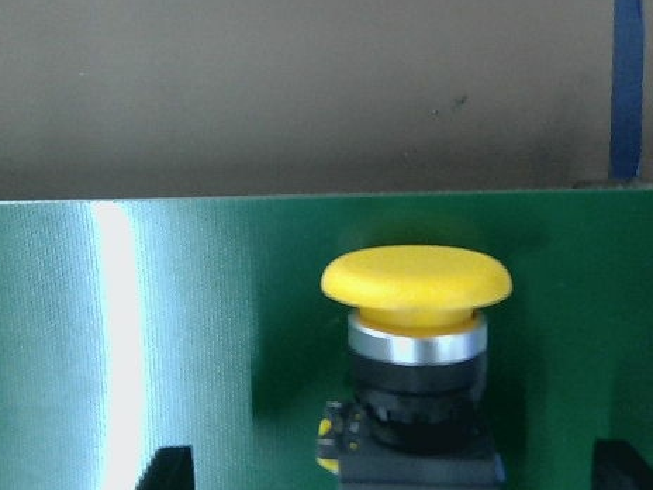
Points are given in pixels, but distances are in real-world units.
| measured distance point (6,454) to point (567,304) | 0.15 metres |
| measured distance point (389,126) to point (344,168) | 0.02 metres |
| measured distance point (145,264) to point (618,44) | 0.17 metres |
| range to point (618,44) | 0.22 metres |
